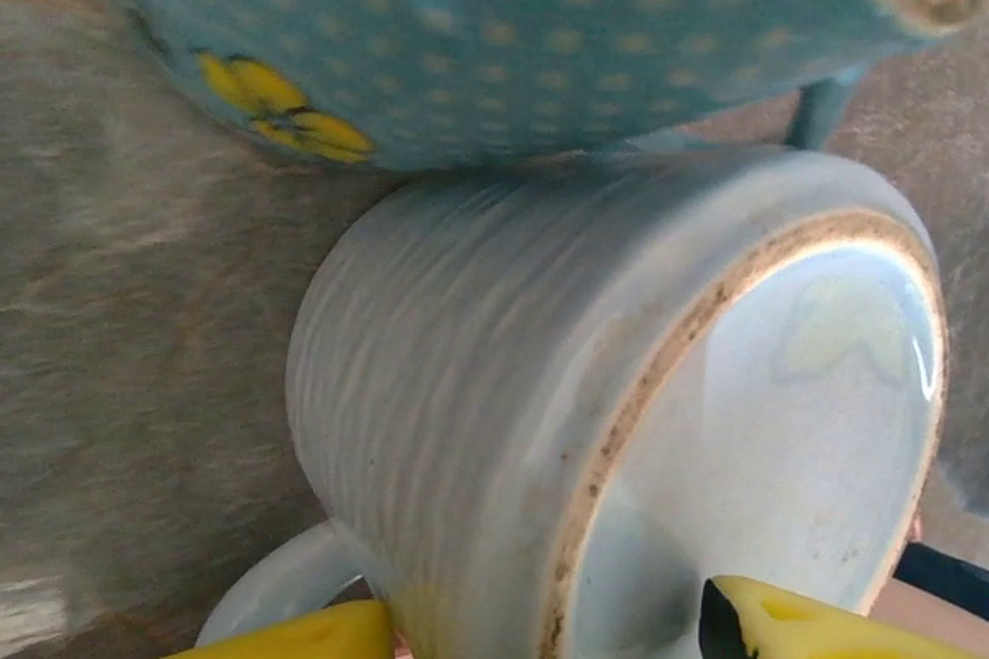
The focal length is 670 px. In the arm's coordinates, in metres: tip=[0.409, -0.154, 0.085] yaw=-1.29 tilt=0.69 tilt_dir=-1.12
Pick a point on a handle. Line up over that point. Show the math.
Handle: at (281, 584)
Spot straight below the gripper: (545, 612)
Error right in the picture ≈ -0.024 m
Error up in the picture ≈ -0.011 m (as if seen from straight overhead; perspective puts the point's pixel above the landing spot)
Picture right, in the arm's axes = (cos(yaw), sin(yaw)) = (cos(-1.29), sin(-1.29)) = (0.277, -0.961)
Picture up, in the arm's axes = (-sin(yaw), cos(yaw)) = (0.961, 0.277)
Move = error right * picture right + error up * picture up = -0.024 * (0.277, -0.961) + (-0.011) * (0.961, 0.277) = (-0.017, 0.020) m
Goal = tip + move = (0.409, -0.154) + (-0.017, 0.020) = (0.392, -0.134) m
Length of the move = sqrt((-0.017)^2 + 0.020^2) = 0.026 m
Lined up already (within 0.02 m)? 0.026 >= 0.02, so no
